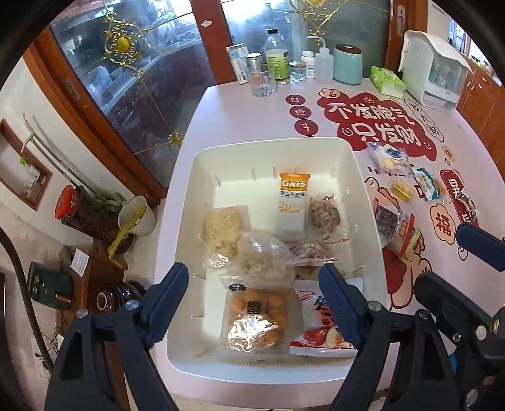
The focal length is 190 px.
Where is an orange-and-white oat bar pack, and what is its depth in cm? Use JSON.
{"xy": [293, 202], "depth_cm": 29.0}
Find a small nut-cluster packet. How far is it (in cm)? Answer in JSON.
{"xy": [325, 213], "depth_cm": 26.4}
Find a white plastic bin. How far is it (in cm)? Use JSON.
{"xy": [363, 202], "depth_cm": 21.8}
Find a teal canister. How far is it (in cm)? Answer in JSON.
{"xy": [347, 64], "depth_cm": 41.5}
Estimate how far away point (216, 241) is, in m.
0.274
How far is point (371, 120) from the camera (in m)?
0.384
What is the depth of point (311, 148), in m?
0.277
